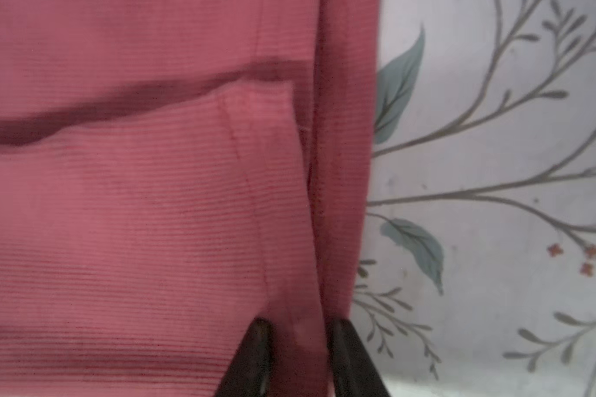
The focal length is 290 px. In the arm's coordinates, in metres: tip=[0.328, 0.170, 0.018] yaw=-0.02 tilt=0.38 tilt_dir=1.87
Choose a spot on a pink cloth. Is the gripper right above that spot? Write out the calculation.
Pink cloth: at (127, 67)
Going straight down, the gripper lands at: (299, 337)
Offset right in the picture ≈ -0.053 m
Offset up in the picture ≈ 0.081 m
Picture right, in the arm's axes = (cos(yaw), sin(yaw)) = (cos(-0.02), sin(-0.02)) = (1.000, -0.020)
Picture up, in the arm's axes = (-sin(yaw), cos(yaw)) = (0.020, 1.000)
Move = offset right · picture right + offset up · picture up = -0.053 · (1.000, -0.020) + 0.081 · (0.020, 1.000) = (-0.051, 0.082) m
New position = tip + move = (0.328, 0.170) + (-0.051, 0.082) = (0.277, 0.252) m
Distance to move = √((-0.051)² + 0.082²) = 0.097 m
Lined up (within 0.02 m)? 0.097 ≥ 0.02, so no
